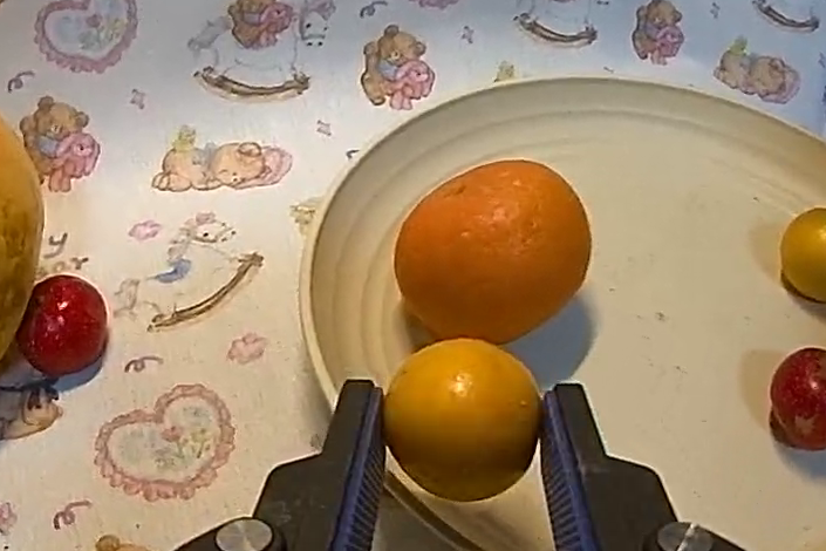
Answer right or left: where is the plate at column 682, row 320 relative to the orange at column 493, row 251 in the photo? Answer: right
Given a maximum jaw aperture of 0.036 m, is the orange at column 493, row 251 too wide to be grasped between the jaws? Answer: yes
